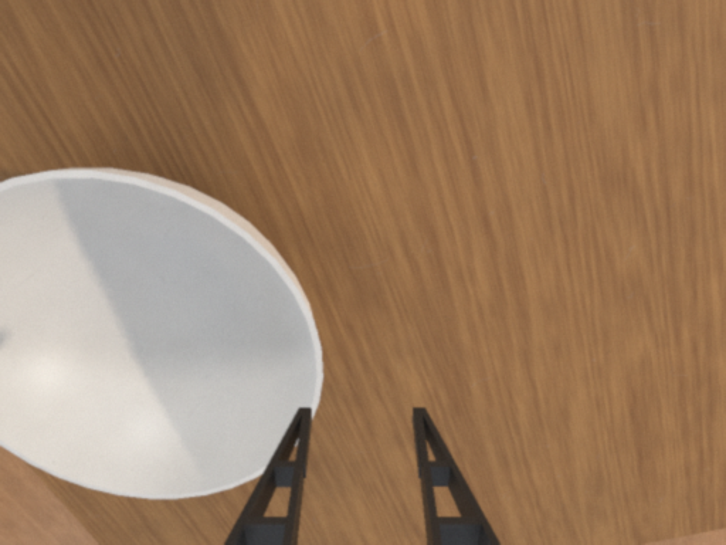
Between the spot at pixel <447, 261> and the spot at pixel <689, 213>, the end effector is closest to the spot at pixel <447, 261>.
Relative to the jaws, the side-to-side position of the bowl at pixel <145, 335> is 13.4 cm left.
Only counting the approach direction, the bowl is forward of the fingertip plane by 13.9 cm.
The distance from the fingertips to the spot at pixel <433, 413> is 19.9 cm.
